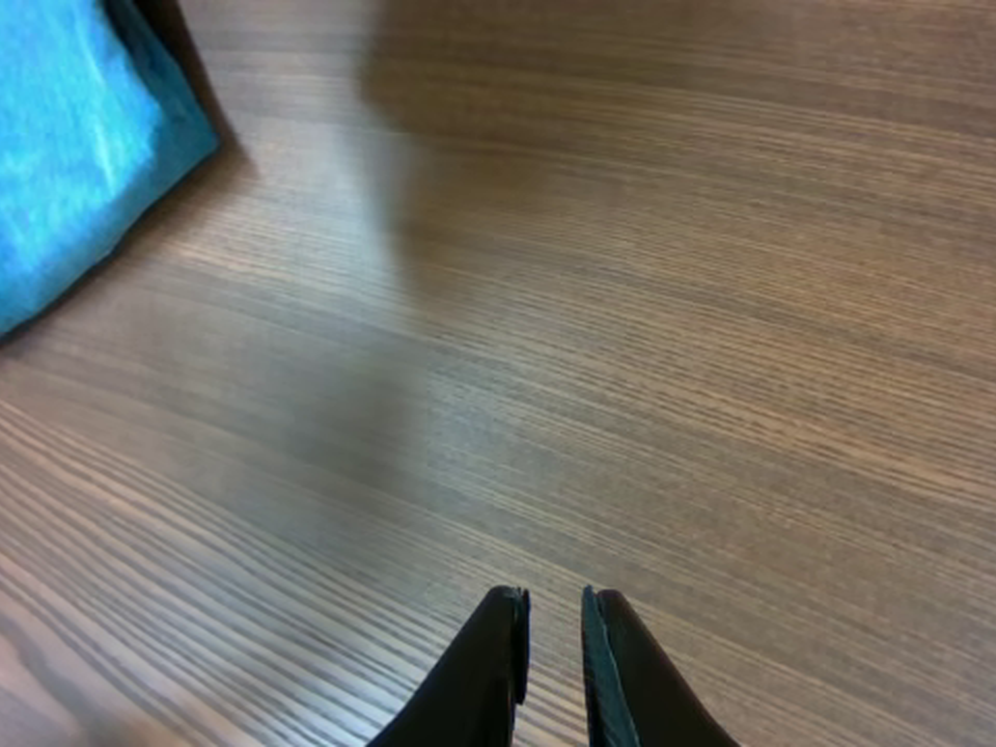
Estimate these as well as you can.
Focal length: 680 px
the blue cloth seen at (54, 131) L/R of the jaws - Left.
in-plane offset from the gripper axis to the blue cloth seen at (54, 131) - 0.290 m to the left, 0.038 m up.
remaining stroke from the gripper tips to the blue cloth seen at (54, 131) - 0.333 m.
